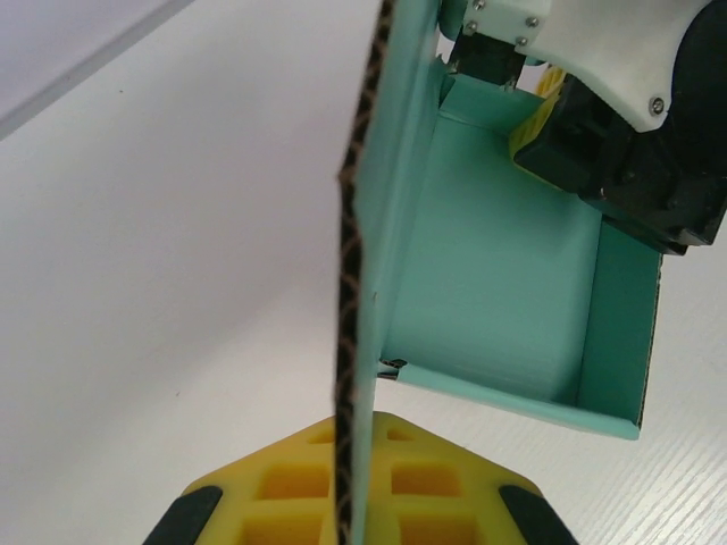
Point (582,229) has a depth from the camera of 9.2in.
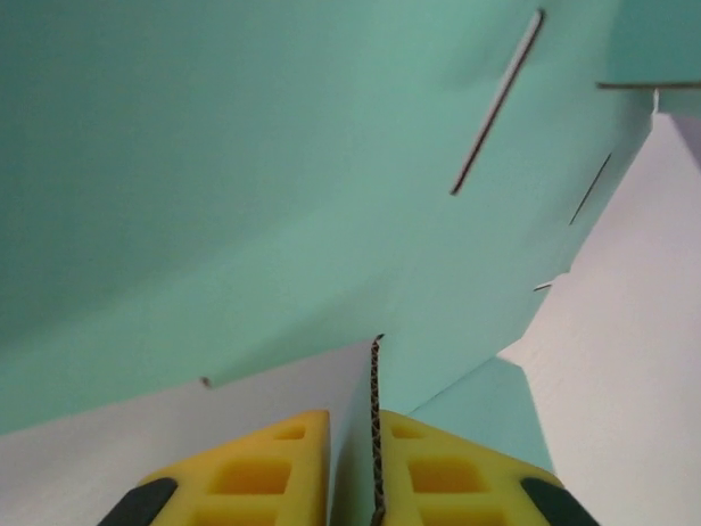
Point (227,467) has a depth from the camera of 2.7in.
